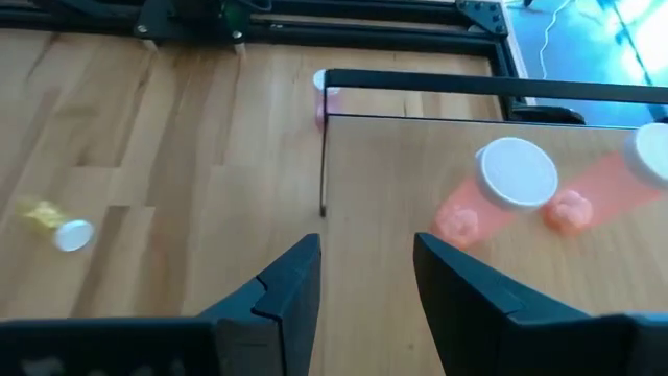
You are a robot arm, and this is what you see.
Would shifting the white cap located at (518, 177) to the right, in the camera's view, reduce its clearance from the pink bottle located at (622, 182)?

yes

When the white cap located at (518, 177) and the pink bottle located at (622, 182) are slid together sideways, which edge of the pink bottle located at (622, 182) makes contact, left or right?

left

